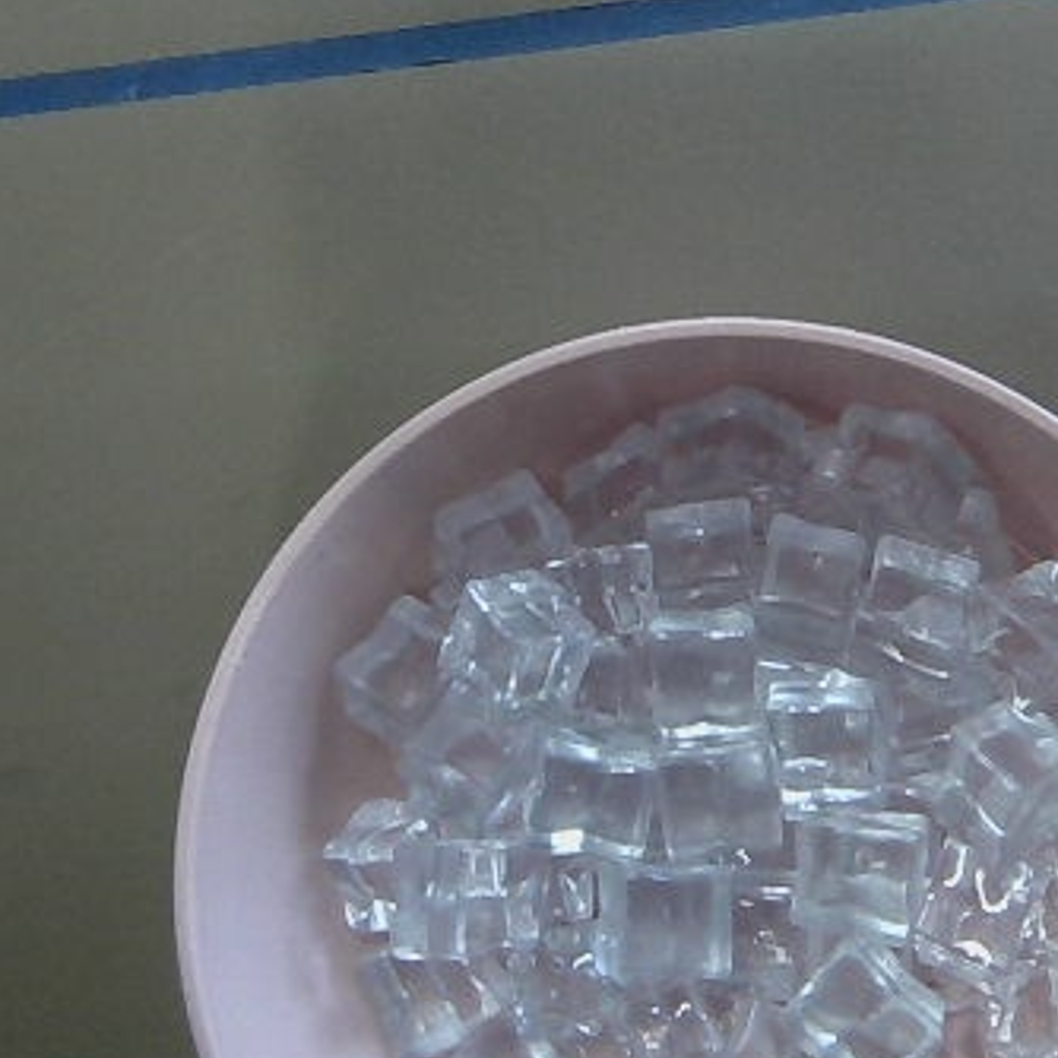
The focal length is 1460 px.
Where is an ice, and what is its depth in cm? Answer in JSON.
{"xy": [388, 676], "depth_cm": 31.4}
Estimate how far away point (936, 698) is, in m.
0.301
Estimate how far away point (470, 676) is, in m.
0.304
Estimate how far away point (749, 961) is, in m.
0.301
